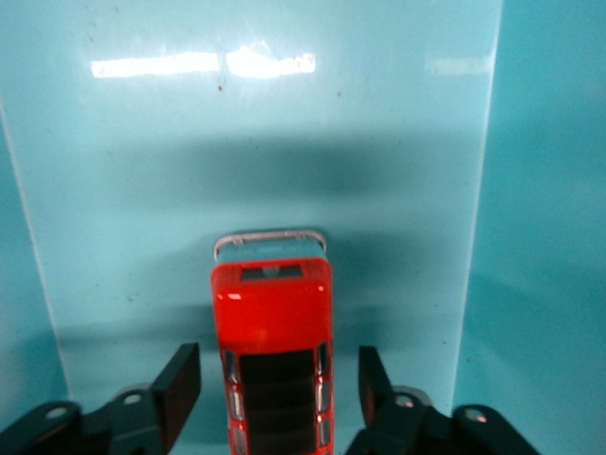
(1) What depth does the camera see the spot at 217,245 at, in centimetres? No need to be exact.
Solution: 17 cm.
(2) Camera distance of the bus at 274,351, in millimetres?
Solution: 140 mm.
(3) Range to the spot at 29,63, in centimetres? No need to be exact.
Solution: 15 cm.
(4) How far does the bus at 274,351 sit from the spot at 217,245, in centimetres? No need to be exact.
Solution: 6 cm.
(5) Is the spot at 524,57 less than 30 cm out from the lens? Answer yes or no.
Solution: Yes.
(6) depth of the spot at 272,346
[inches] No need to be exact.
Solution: 6 in.
